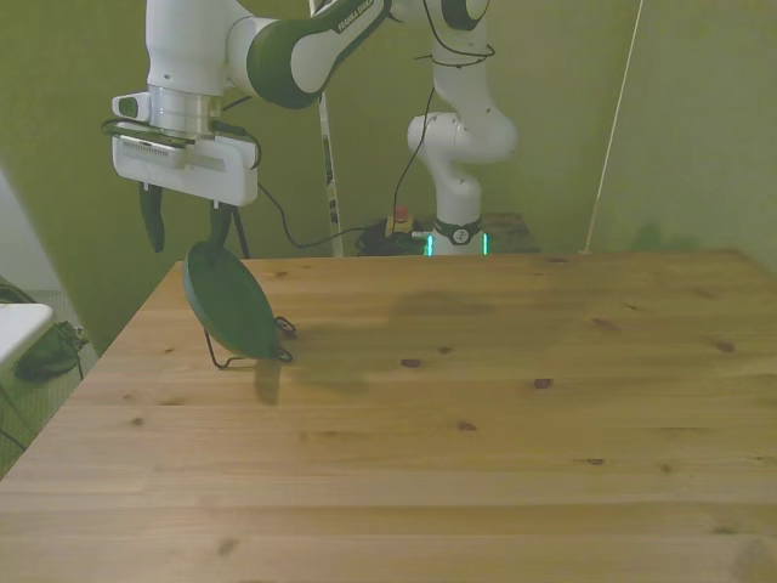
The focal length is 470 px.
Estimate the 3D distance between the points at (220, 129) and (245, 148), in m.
0.040
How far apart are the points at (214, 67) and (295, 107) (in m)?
0.103
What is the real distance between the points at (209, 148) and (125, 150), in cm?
12.8
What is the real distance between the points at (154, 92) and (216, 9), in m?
0.120
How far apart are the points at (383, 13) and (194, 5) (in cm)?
25.1
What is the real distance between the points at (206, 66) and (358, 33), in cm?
20.0
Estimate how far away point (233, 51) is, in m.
0.572
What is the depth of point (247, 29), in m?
0.562
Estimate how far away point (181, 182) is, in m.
0.611
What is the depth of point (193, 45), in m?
0.533
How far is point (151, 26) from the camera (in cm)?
52.7
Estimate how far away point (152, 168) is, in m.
0.616
